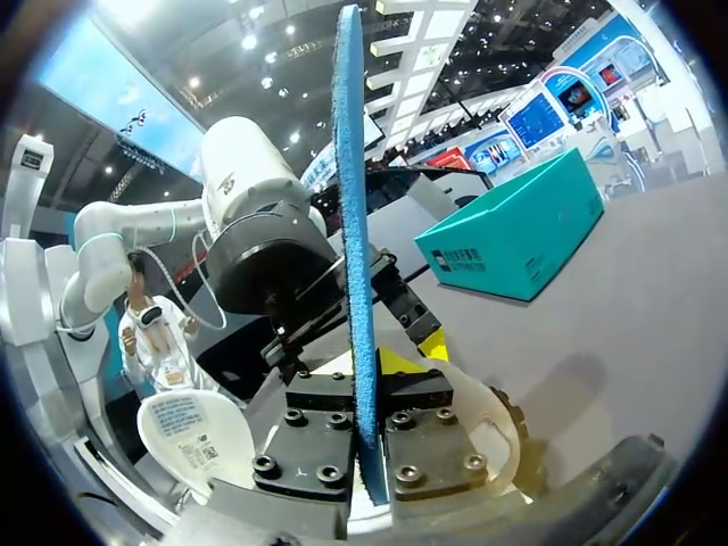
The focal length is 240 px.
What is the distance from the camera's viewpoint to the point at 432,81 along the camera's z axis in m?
5.64

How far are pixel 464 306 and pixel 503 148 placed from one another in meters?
7.51

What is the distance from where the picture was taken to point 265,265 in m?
0.13

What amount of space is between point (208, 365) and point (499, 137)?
8582 mm

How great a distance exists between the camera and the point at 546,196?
0.914 ft

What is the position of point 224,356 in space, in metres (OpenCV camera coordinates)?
(-1.688, 1.107, 2.302)

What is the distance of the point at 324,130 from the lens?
6.11 meters

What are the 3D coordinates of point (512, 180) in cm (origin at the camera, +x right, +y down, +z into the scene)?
(36.8, -21.0, 51.7)

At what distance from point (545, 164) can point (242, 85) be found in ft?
18.78

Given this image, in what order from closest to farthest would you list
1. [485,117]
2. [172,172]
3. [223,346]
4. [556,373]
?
[556,373]
[223,346]
[172,172]
[485,117]

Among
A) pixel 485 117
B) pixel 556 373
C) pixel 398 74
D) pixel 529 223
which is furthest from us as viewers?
pixel 485 117

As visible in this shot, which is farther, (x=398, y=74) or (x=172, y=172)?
(x=398, y=74)

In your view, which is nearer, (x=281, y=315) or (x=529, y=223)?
(x=281, y=315)

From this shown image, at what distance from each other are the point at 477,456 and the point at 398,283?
0.12 m

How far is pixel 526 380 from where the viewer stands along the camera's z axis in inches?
6.66

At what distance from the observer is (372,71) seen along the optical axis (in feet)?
15.98

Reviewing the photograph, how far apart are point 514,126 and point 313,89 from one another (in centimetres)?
567.1

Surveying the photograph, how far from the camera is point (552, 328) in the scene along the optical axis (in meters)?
0.20

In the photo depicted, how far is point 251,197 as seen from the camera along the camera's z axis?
0.19 m

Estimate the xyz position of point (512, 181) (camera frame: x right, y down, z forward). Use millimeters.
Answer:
(371, -209, 522)

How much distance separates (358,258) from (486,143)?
7751mm

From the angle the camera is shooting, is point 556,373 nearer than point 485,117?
Yes

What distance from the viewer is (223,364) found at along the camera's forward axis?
7.455 feet
